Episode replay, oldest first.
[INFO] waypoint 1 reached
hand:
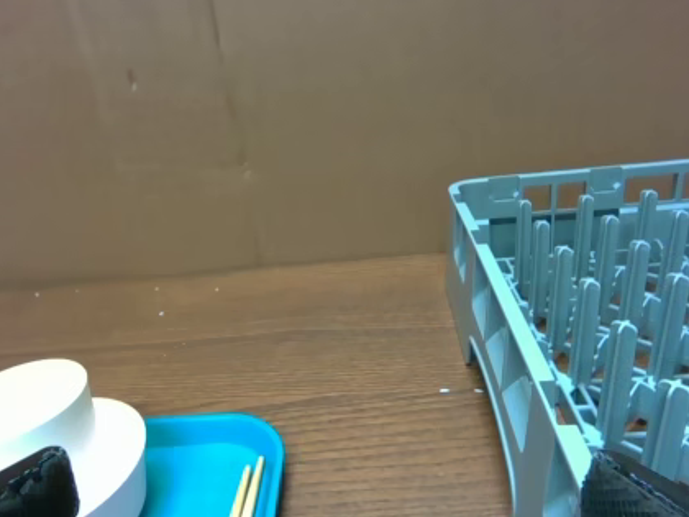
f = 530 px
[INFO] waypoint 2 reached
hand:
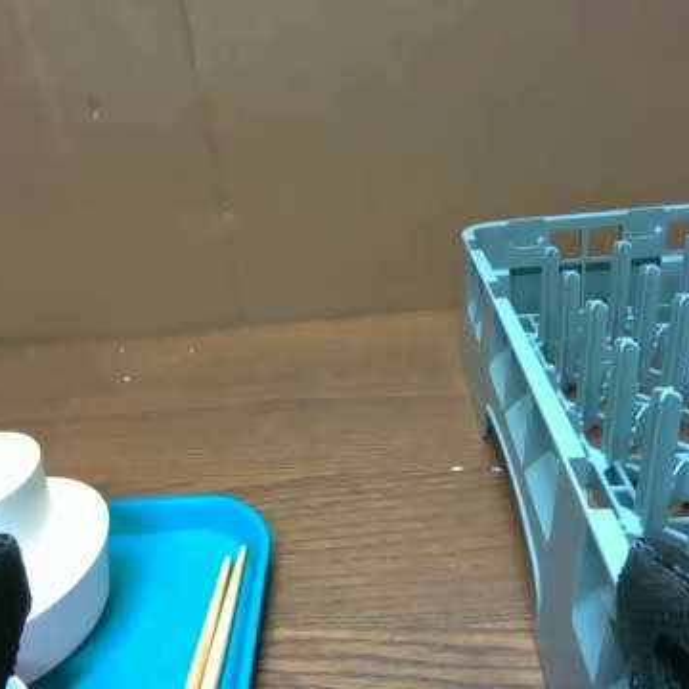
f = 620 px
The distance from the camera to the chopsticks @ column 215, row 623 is 0.313 metres.
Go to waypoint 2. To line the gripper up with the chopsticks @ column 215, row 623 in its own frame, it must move 0.188 metres down.
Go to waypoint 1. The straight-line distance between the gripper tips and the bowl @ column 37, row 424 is 0.238 metres.
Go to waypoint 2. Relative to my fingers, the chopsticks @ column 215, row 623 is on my left.
